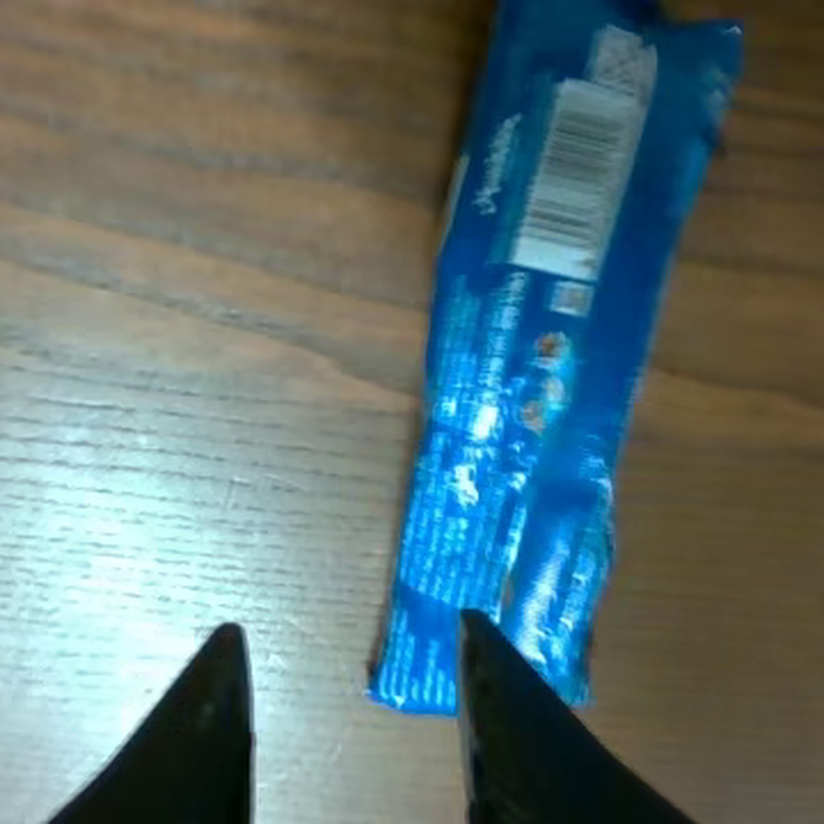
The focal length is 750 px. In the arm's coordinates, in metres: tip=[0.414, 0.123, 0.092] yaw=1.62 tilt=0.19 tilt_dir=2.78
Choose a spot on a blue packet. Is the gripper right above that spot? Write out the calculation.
Blue packet: pixel (603, 92)
Spot straight below the gripper: (306, 446)
Gap right in the picture ~ 0.061 m
Gap up in the picture ~ 0.083 m
Picture right, in the arm's axes = (cos(yaw), sin(yaw)) = (cos(1.62), sin(1.62)) = (-0.049, 0.999)
Picture up, in the arm's axes = (-sin(yaw), cos(yaw)) = (-0.999, -0.049)
Move = gap right * picture right + gap up * picture up = 0.061 * (-0.049, 0.999) + 0.083 * (-0.999, -0.049) = (-0.086, 0.057) m
New position = tip + move = (0.414, 0.123) + (-0.086, 0.057) = (0.328, 0.180) m
Distance to move = sqrt((-0.086)**2 + 0.057**2) = 0.103 m
Lined up (within 0.02 m)? 0.103 >= 0.02, so no
